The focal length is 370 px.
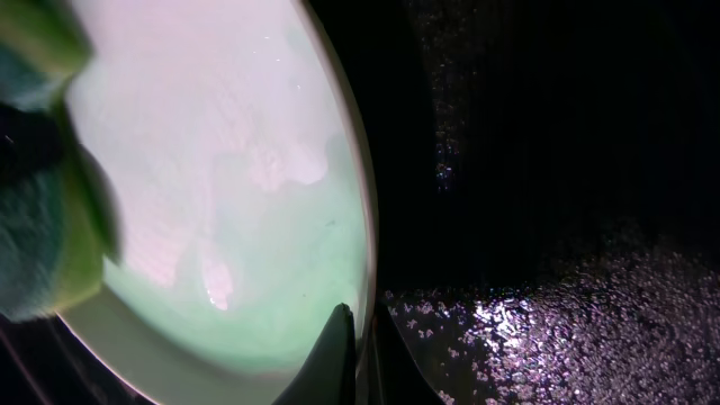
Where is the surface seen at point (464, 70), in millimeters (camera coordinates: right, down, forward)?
(24, -30, 83)

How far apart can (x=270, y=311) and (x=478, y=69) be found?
4.03 inches

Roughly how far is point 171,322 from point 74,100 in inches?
3.80

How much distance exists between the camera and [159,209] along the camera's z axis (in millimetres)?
141

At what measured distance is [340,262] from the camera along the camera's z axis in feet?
0.35

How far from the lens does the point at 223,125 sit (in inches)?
4.50

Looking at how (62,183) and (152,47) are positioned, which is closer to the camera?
(152,47)

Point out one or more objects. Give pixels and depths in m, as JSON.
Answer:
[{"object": "wet tray", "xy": [564, 169], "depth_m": 0.081}]

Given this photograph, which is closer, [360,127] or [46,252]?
[360,127]

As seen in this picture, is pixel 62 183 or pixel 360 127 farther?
pixel 62 183

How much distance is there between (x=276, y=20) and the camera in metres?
0.09

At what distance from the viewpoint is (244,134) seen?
0.11m

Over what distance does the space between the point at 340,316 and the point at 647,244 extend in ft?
0.23

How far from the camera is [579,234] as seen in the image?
84 mm

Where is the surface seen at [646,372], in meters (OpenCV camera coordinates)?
(0.071, 0.042, 0.088)

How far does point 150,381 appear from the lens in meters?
0.16

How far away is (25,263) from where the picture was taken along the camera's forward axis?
0.458ft

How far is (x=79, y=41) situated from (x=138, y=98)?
0.099 feet
